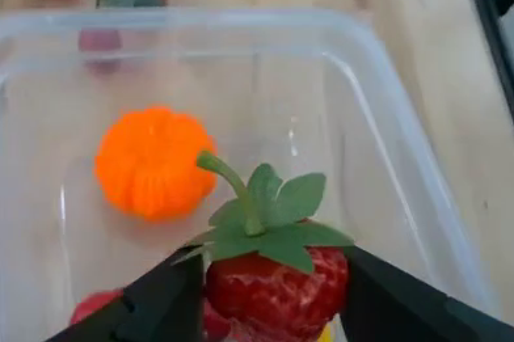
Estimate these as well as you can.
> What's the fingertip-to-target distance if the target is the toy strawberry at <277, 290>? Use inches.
approx. 0.9in
